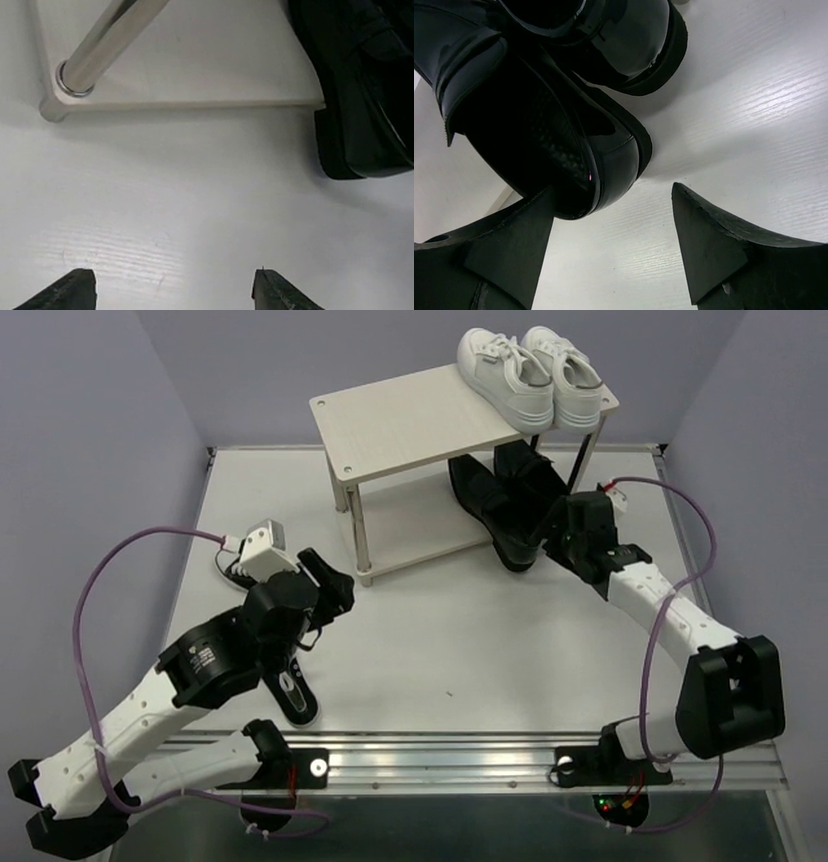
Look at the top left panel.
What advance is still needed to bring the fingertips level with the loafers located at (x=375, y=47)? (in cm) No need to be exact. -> The loafers located at (x=375, y=47) is 33 cm ahead.
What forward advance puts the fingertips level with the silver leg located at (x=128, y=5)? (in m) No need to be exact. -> I'd say 0.19 m.
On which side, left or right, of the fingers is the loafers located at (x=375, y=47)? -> Hmm, right.
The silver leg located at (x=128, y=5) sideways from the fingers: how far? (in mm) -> 30 mm left, approximately.
